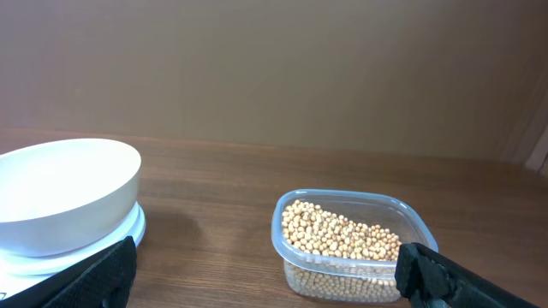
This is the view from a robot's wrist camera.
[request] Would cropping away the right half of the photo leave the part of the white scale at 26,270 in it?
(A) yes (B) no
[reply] (A) yes
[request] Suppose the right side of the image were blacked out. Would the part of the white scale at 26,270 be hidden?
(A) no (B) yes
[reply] (A) no
